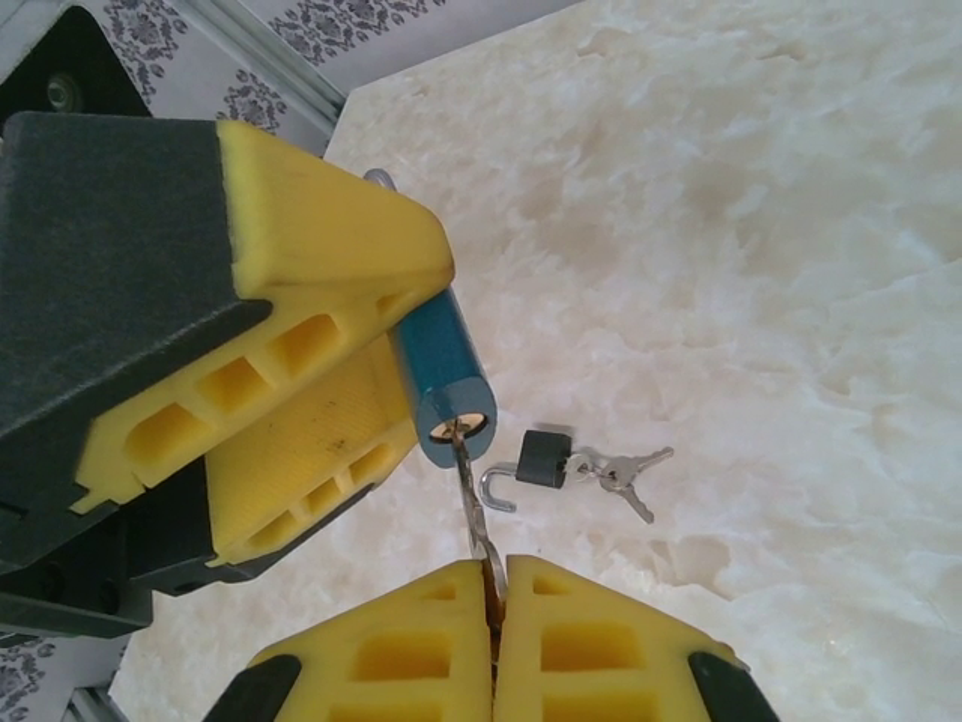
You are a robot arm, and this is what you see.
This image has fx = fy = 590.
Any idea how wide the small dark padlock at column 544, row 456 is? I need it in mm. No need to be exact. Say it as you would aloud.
twenty-eight millimetres
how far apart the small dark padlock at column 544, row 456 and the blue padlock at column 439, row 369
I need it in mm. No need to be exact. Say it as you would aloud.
two hundred sixty-two millimetres
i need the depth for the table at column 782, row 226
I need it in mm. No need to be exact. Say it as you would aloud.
three hundred twenty-four millimetres
